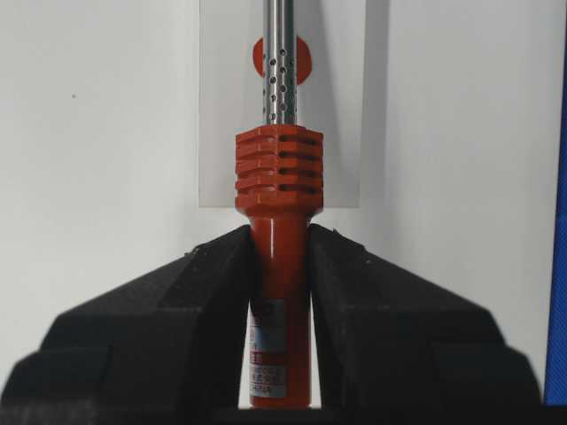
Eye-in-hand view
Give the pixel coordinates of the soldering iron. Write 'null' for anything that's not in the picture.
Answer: (279, 190)
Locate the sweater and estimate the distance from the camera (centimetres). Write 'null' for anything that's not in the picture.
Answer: null
